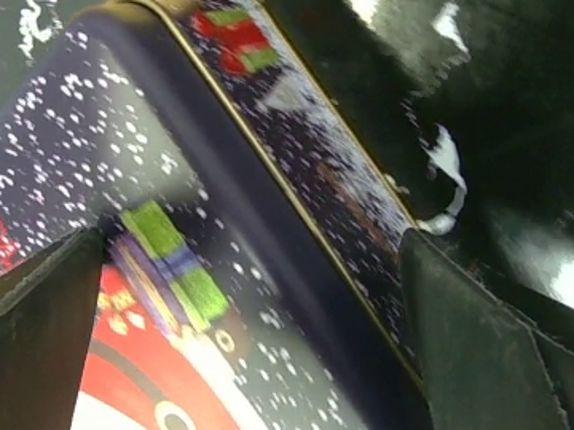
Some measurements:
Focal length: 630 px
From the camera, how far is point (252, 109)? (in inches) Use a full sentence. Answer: Along the camera's viewing axis, point (252, 109) is 5.6 in out.
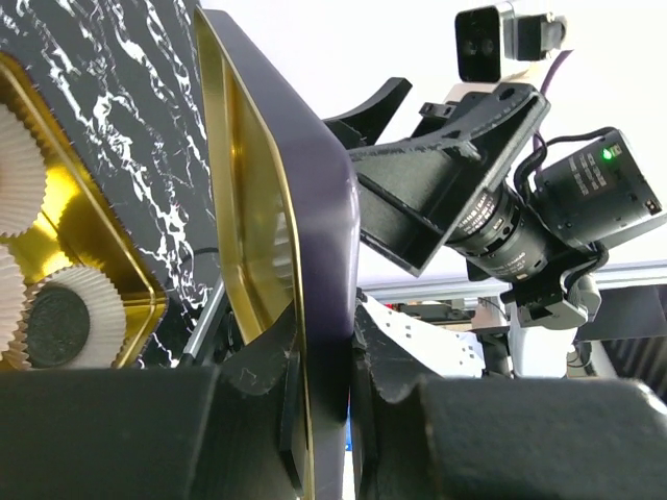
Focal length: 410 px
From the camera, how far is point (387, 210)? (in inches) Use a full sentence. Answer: Along the camera's viewing axis, point (387, 210) is 7.6 in out.
